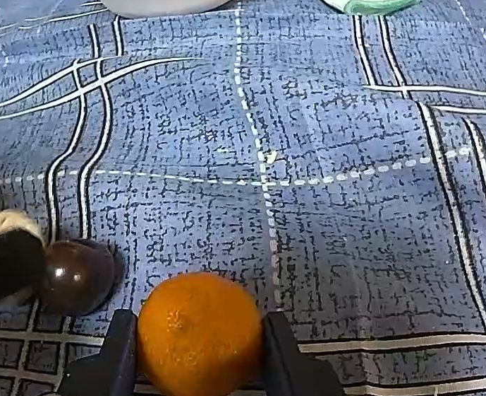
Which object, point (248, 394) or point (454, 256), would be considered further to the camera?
point (454, 256)

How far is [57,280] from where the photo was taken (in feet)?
0.411

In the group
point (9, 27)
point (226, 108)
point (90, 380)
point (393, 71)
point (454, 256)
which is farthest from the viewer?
point (9, 27)

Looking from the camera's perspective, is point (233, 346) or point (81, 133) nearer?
point (233, 346)

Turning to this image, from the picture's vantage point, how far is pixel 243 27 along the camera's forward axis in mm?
241

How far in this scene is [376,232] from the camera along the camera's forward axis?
0.491 feet

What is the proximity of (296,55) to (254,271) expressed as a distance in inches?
5.42

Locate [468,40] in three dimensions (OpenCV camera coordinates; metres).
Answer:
(0.140, -0.096, 0.228)

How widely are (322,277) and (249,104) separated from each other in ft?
0.259

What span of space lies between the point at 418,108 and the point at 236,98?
0.245ft

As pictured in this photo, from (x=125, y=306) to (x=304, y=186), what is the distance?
0.081 m

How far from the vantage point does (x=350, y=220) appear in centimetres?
15.4

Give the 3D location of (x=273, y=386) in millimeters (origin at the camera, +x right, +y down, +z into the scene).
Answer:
(8, 44, 95)

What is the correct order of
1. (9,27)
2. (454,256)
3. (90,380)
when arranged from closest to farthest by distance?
(90,380)
(454,256)
(9,27)

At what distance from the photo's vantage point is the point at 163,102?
0.641 ft

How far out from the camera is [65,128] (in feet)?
0.677

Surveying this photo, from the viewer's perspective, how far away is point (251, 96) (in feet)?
0.576

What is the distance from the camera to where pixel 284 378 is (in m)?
0.087

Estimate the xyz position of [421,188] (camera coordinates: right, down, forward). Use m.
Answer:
(0.065, -0.004, 0.149)

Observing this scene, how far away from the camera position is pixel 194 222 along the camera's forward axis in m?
0.153

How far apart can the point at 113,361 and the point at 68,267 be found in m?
0.048
